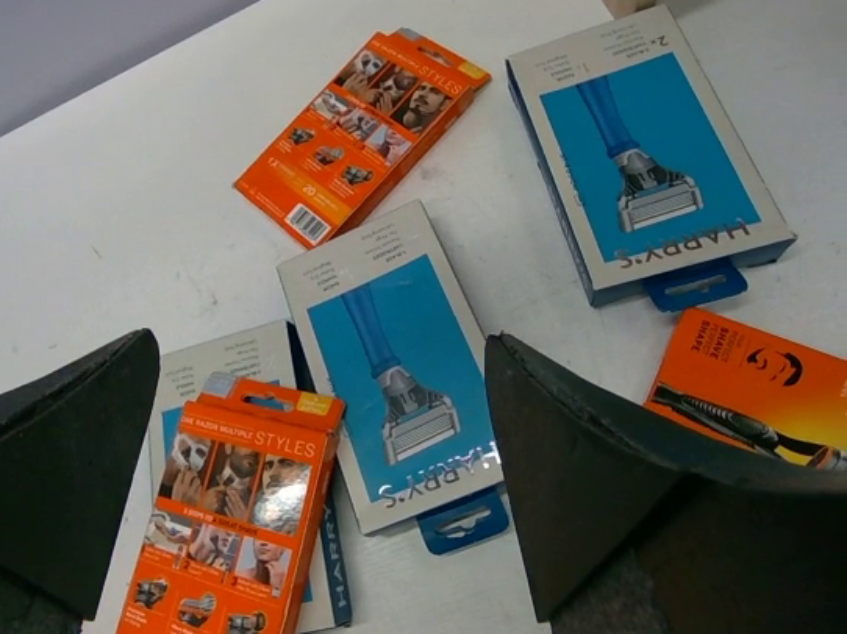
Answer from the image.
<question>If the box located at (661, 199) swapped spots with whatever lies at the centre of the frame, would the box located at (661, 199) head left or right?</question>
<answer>left</answer>
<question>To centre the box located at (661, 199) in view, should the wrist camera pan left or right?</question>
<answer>right</answer>
